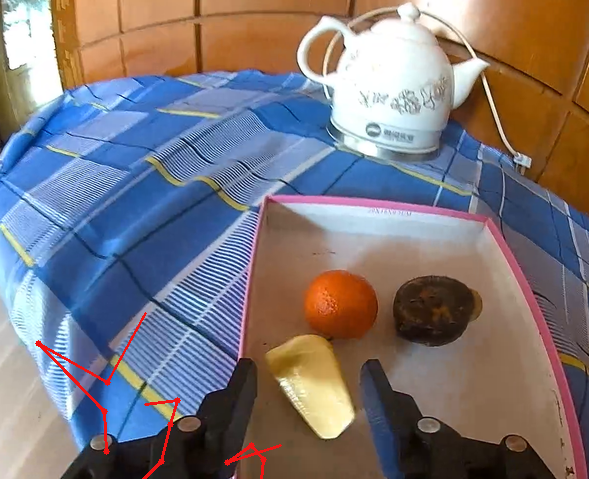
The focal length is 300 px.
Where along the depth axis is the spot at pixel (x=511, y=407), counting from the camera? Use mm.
129 mm

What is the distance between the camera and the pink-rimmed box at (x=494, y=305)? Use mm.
186 mm

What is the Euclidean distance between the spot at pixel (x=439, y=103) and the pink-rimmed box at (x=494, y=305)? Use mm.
231 mm

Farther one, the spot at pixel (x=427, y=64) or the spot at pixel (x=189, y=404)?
The spot at pixel (x=427, y=64)

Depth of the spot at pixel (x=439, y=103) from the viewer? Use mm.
293 mm

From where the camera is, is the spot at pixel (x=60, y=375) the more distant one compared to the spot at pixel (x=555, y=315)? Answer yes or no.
No

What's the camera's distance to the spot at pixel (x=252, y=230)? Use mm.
232 mm

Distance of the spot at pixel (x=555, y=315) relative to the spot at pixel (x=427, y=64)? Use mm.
277 mm

